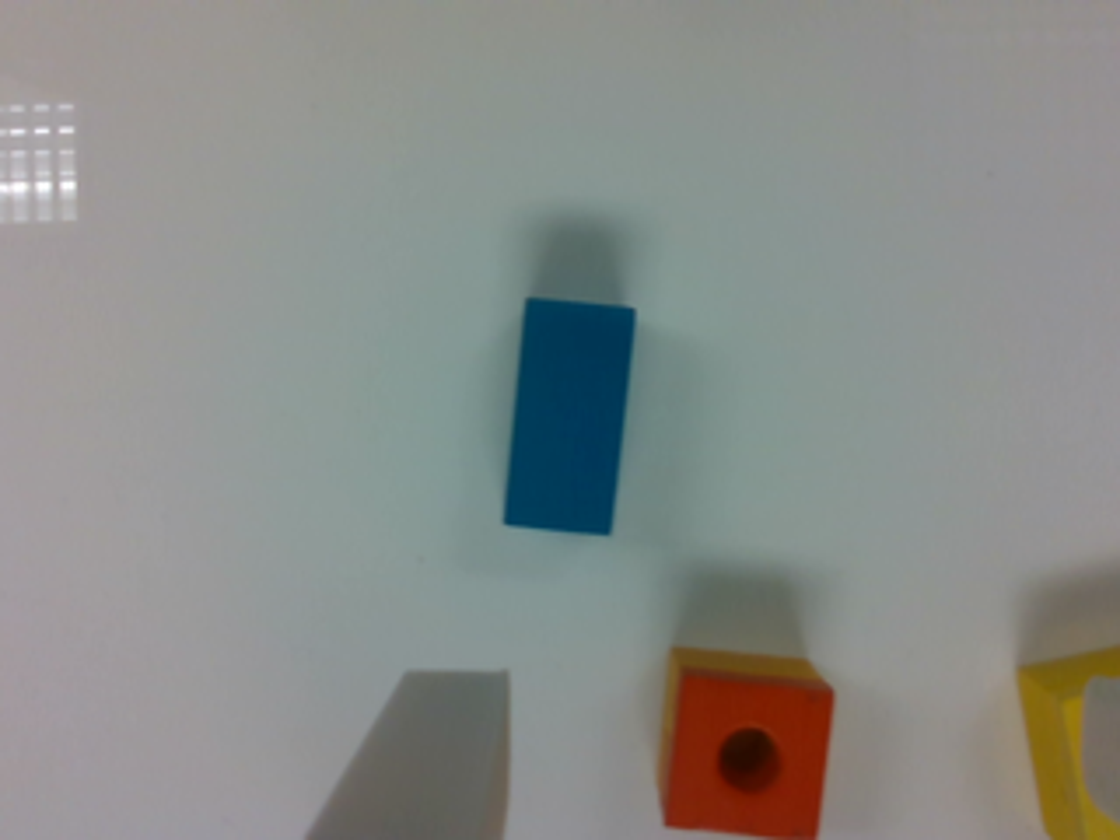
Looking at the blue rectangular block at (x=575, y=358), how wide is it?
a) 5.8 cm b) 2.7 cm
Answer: b
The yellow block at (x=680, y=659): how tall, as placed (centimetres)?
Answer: 1.9 cm.
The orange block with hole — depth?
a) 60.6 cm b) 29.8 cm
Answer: b
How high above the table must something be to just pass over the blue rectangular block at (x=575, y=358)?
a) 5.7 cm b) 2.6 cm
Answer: b
